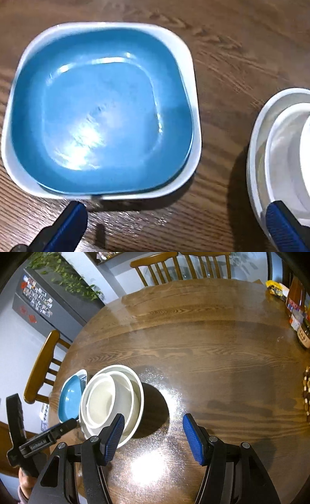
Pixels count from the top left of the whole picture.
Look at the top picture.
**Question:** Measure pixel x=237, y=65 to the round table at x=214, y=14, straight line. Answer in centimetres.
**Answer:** Roughly 8 centimetres.

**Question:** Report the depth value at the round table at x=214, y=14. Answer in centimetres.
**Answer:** Roughly 24 centimetres.

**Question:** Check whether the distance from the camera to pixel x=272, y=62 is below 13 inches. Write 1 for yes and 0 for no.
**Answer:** 1

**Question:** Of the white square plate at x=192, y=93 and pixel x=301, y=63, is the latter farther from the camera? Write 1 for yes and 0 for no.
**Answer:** 1

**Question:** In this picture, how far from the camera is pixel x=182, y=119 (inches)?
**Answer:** Roughly 6 inches.

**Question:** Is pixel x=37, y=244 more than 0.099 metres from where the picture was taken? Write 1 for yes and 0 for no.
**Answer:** 0

